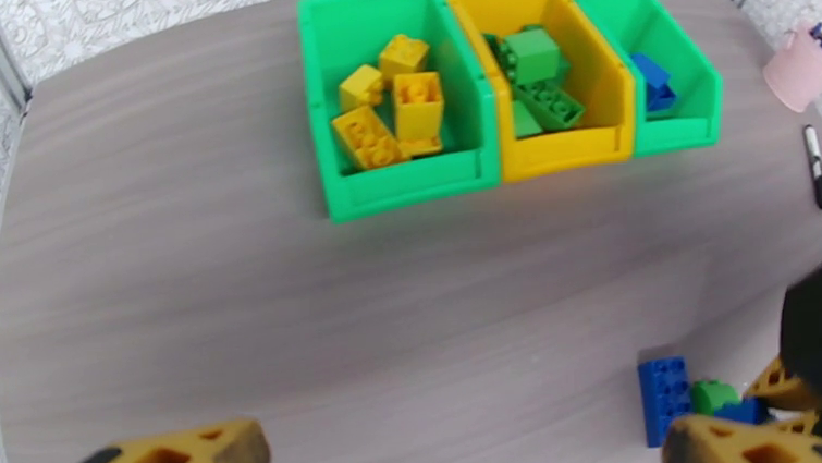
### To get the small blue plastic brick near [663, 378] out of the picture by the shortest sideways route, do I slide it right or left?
right

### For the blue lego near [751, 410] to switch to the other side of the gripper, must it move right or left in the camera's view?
left

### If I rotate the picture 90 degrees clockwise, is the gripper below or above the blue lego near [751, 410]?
above

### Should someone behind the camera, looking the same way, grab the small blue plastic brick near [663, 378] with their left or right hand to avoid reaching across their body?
right

